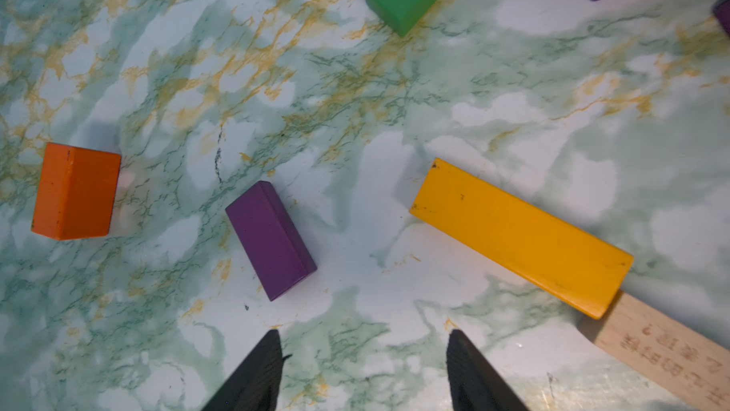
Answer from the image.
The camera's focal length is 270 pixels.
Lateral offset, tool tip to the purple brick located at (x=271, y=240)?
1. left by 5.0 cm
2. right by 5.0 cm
1
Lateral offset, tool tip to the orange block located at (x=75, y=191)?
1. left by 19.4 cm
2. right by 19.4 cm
1
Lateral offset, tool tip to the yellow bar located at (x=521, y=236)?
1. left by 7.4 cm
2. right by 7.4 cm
2
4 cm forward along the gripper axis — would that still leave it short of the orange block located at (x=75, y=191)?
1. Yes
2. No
1
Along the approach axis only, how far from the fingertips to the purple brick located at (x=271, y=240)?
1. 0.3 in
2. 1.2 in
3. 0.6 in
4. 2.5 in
4
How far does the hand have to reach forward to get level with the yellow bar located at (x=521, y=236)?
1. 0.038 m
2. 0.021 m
1
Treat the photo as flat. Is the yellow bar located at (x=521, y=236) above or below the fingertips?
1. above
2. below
1
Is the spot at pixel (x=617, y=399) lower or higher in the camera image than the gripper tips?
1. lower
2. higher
1
